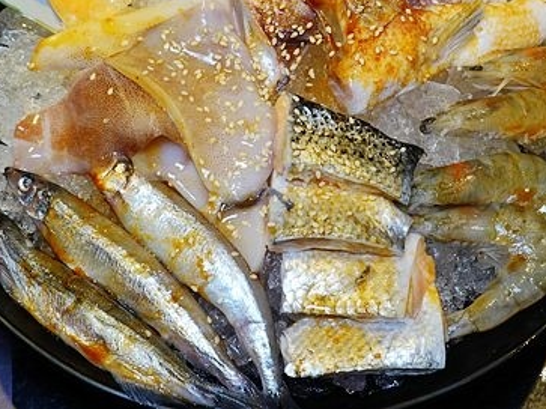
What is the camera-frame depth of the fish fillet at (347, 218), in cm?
54.1
